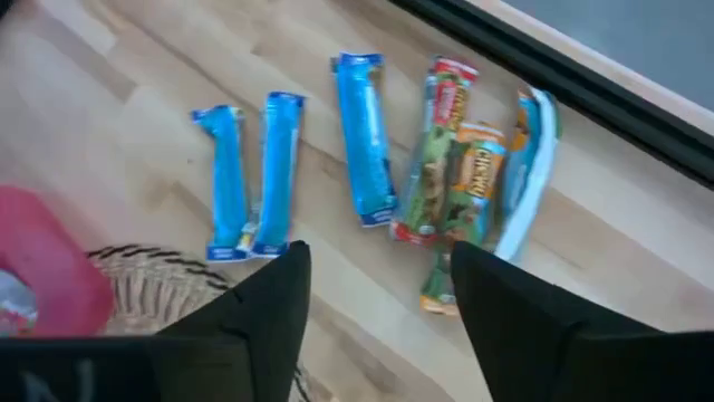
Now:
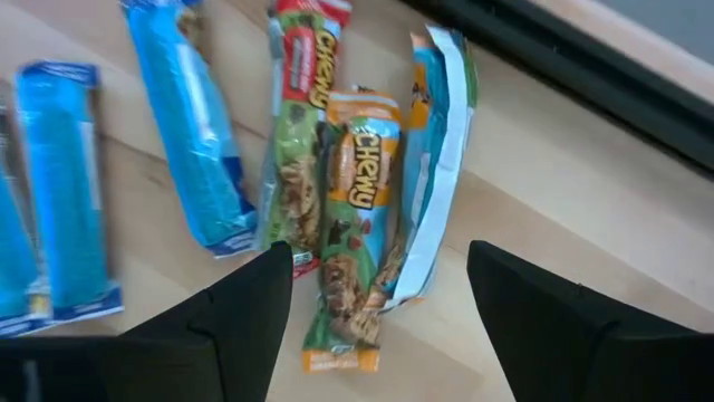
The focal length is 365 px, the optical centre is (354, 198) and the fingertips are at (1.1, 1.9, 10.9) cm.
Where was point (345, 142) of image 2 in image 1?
[467, 153]
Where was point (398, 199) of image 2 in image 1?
[498, 197]
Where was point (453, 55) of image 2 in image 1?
[546, 105]
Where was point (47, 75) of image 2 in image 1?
[280, 100]
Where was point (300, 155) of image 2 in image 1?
[439, 158]
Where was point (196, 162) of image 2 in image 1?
[366, 158]
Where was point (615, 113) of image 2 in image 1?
[666, 154]
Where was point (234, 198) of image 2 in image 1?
[386, 184]
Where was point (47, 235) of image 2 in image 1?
[264, 194]
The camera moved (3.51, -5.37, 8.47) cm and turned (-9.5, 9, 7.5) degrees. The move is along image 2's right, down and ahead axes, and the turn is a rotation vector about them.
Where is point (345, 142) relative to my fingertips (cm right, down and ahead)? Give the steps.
Same point in image 1: (467, 153)
Lens distortion: small
Corrected for the turn = (467, 153) rotated by (9.5, -9, -7.5) degrees = (399, 82)
Disparity in y = 82 - 142 = -60 px
Pixels from centre = 82 - 198 = -116 px
Depth = (focal length · move down - pixels from centre · move ahead) / disparity = (365 · (-5.37) - (-116) · 8.47) / (-60) = (-1960.05 - (-982.52)) / (-60) = -977.53 / (-60) = 16.3 cm
Right of the camera = (x - centre x) · depth / focal length = (345 - 354) · 16.3 / 365 = -0.4 cm
Down from the camera = (y - centre y) · depth / focal length = (142 - 198) · 16.3 / 365 = -2.5 cm
From the fingertips = (right, down, depth) - fingertips = (-0.4, -2.5, 16.3) - (1.1, 1.9, 10.9) = (-1.5, -4.4, 5.4) cm
Between the fingers? no
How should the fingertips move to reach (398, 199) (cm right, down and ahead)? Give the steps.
Same point in image 1: (498, 197)
Lens distortion: small
Corrected for the turn = (498, 197) rotated by (9.5, -9, -7.5) degrees = (432, 123)
Disparity in y = 123 - 199 = -76 px
Pixels from centre = 123 - 198 = -75 px
Depth = (focal length · move down - pixels from centre · move ahead) / disparity = (365 · (-5.37) - (-75) · 8.47) / (-76) = (-1960.05 - (-635.25)) / (-76) = -1324.8 / (-76) = 17.4 cm
Right of the camera = (x - centre x) · depth / focal length = (398 - 354) · 17.4 / 365 = 2.1 cm
Down from the camera = (y - centre y) · depth / focal length = (199 - 198) · 17.4 / 365 = 0.0 cm
From the fingertips = (right, down, depth) - fingertips = (2.1, 0.0, 17.4) - (1.1, 1.9, 10.9) = (1.0, -1.9, 6.5) cm
Between the fingers? no
